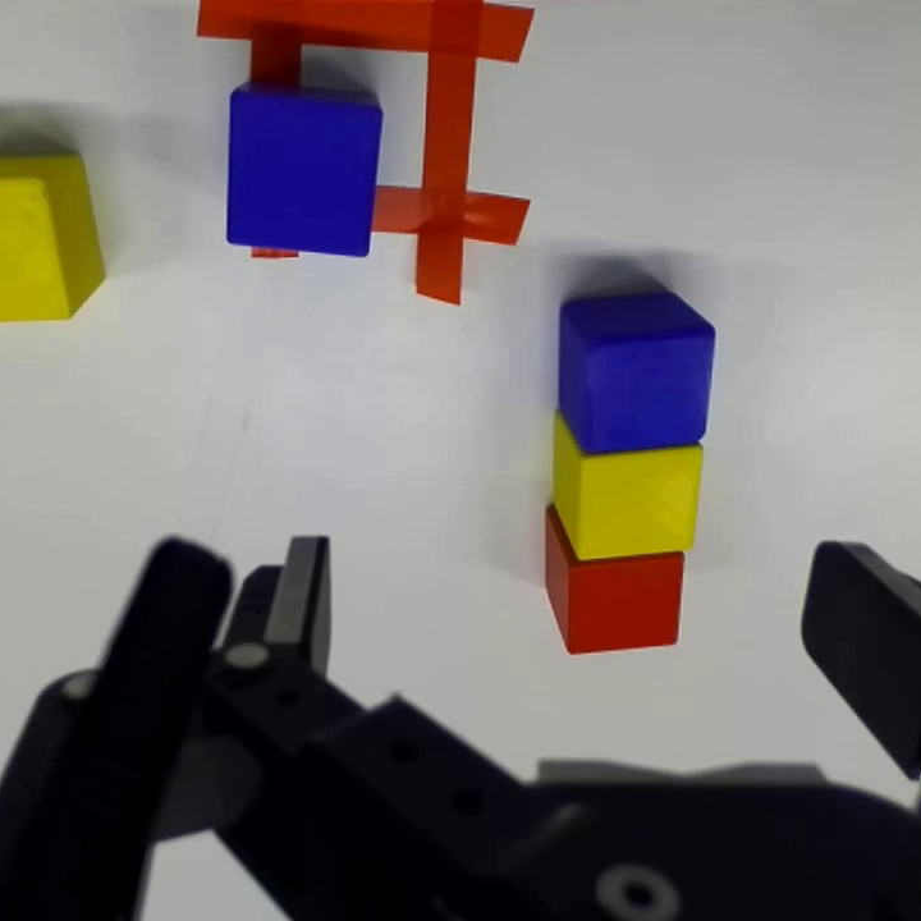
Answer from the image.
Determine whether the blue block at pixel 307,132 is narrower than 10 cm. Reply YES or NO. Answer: YES
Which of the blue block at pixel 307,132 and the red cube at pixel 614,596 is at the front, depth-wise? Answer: the blue block
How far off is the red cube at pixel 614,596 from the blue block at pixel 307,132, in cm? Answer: ~22.8 cm
